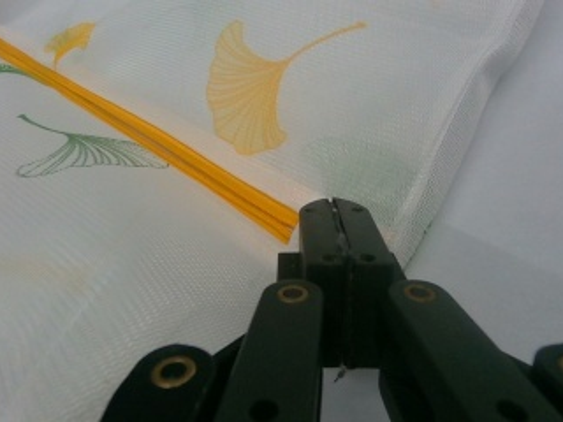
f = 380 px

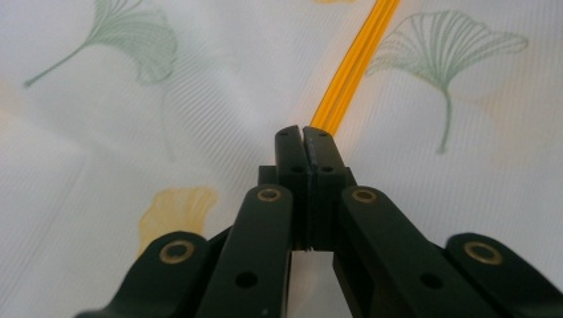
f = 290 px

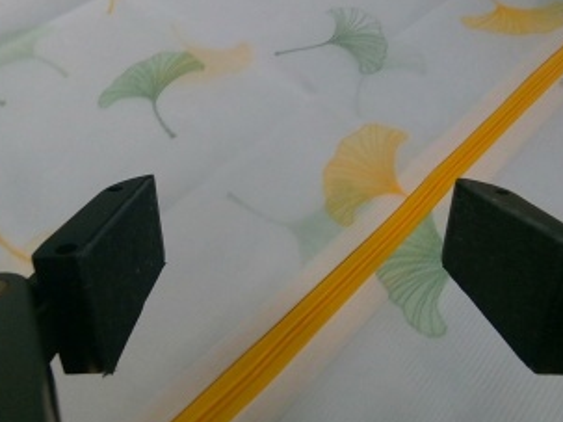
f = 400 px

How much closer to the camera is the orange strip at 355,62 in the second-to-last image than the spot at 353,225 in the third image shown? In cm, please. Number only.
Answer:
3.5
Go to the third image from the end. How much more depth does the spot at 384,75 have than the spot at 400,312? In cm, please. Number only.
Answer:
5.3
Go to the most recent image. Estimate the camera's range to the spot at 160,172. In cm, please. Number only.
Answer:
17.7
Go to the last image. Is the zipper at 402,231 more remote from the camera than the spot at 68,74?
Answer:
No
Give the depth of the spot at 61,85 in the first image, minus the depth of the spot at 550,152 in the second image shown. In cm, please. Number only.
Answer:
9.1
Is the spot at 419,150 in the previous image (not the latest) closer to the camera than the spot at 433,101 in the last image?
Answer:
Yes
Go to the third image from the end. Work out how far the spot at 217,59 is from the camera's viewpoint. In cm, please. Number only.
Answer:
16.8
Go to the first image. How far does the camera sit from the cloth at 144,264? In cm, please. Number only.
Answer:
13.4
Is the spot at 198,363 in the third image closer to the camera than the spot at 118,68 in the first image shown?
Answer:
Yes
